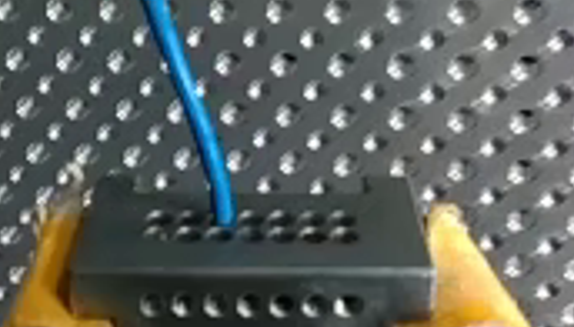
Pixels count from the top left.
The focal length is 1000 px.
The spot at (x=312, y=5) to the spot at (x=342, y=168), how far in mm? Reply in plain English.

My estimate is 64 millimetres.

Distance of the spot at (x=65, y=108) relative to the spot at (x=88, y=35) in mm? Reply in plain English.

They're about 32 millimetres apart.

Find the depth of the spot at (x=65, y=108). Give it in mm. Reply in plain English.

Its depth is about 370 millimetres.

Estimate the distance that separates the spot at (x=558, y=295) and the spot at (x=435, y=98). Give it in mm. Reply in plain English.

approx 91 millimetres

